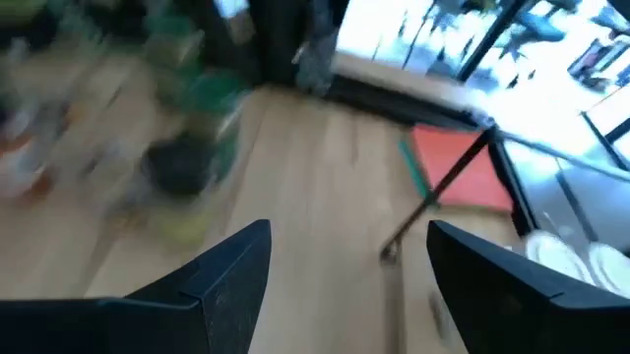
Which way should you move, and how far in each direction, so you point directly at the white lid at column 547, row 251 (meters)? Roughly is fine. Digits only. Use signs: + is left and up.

-0.13, -0.05

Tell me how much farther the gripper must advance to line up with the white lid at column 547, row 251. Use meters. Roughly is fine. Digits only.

0.07

